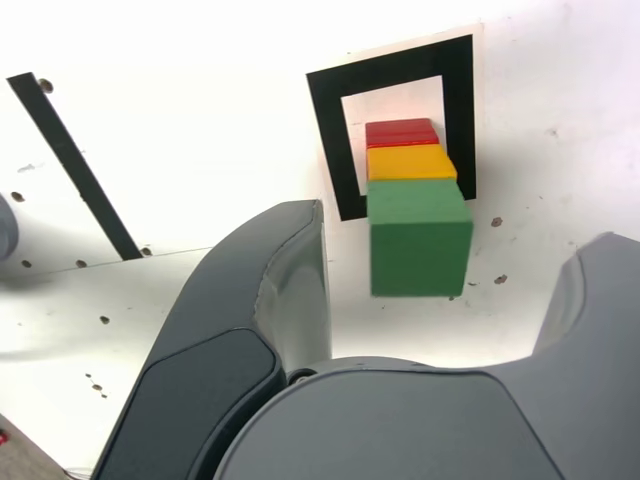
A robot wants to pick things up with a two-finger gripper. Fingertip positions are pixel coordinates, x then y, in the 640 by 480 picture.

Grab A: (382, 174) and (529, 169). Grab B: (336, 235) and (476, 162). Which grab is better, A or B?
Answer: B

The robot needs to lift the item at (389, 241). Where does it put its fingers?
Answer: [[343, 224], [478, 220]]

